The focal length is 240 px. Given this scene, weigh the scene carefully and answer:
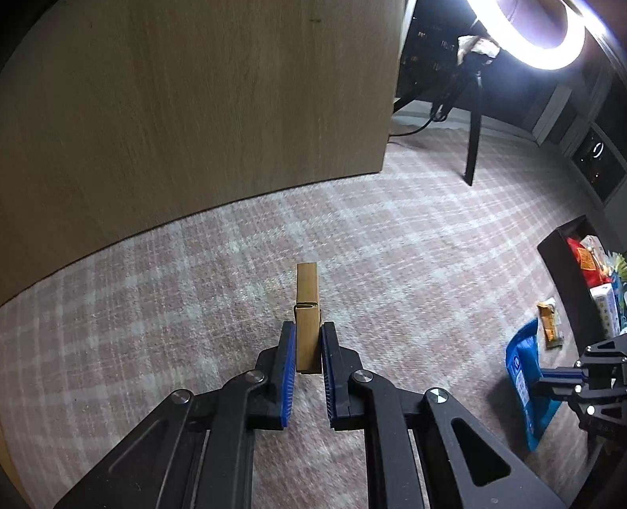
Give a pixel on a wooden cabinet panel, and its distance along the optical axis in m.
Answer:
(194,107), 0.163 m

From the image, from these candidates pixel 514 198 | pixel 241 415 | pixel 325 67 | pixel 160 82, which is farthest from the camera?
pixel 514 198

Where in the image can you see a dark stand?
(474,127)

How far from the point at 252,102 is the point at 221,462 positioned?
236 millimetres

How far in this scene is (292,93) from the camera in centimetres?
19.1

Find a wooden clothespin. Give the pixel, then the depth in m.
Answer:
(306, 297), 0.126 m

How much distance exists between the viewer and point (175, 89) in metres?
0.14

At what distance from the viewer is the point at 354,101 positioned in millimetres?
218

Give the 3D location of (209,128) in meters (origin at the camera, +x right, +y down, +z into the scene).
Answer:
(-0.093, -0.114, 0.183)

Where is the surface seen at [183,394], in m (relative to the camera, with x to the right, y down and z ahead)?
(-0.041, 0.044, 0.059)

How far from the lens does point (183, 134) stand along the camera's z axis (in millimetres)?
175

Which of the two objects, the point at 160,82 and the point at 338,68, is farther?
the point at 338,68

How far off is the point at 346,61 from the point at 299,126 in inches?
3.41

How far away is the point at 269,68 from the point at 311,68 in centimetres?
4.0

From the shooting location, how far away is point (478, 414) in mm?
132

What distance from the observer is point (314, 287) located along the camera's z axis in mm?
129

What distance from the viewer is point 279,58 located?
15.9cm

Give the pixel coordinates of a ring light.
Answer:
(543,32)

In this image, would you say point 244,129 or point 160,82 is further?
point 244,129

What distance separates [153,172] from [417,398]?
0.25m

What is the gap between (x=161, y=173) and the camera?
0.19m
